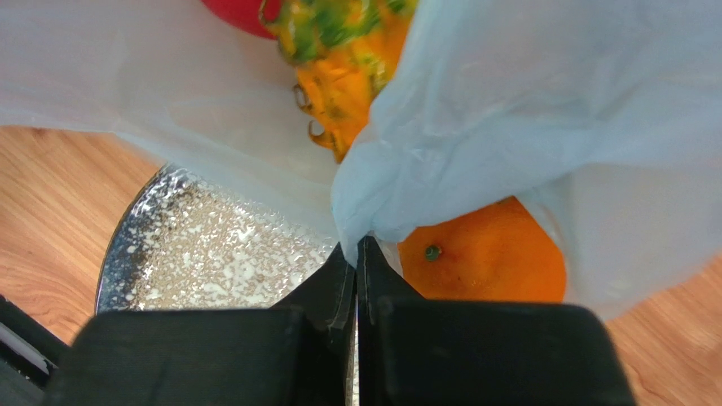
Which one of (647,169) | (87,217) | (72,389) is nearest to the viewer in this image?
(72,389)

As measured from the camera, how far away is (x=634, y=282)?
21.9 cm

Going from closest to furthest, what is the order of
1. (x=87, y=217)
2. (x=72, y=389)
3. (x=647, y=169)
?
(x=72, y=389) < (x=647, y=169) < (x=87, y=217)

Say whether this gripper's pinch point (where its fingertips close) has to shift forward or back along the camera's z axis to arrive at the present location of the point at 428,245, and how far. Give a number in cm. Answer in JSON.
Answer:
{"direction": "forward", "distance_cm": 3.4}

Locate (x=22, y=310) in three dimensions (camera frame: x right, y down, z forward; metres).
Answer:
(-0.231, 0.075, 0.249)

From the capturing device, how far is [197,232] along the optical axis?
0.222 meters

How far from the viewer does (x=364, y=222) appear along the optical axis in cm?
13.0

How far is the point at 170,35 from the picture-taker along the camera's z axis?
0.206 metres

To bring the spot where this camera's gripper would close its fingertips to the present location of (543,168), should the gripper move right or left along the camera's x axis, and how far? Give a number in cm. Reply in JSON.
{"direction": "right", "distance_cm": 9.1}

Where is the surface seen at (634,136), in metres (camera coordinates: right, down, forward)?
(0.142, -0.033, 0.184)

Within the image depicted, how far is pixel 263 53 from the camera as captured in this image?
0.670 feet

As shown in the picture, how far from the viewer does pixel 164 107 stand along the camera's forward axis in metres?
0.214

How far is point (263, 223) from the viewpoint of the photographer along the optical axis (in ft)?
0.723

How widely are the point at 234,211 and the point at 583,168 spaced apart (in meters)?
0.202

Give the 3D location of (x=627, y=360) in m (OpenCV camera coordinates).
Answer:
(0.175, 0.102, 0.231)

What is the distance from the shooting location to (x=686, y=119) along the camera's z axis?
0.589 ft

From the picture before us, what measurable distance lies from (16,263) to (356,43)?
280mm

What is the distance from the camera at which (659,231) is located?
0.684 feet

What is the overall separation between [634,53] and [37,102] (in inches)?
13.17

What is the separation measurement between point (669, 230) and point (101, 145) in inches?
13.57

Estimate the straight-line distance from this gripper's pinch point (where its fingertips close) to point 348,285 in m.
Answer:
0.057

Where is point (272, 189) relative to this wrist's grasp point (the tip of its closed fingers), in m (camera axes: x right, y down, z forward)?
(-0.049, -0.024, 0.068)

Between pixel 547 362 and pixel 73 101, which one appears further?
pixel 73 101

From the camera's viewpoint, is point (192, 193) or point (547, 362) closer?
point (547, 362)

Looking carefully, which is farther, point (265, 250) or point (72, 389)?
point (265, 250)

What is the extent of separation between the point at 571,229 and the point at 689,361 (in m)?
0.123

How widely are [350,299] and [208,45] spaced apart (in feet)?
0.604
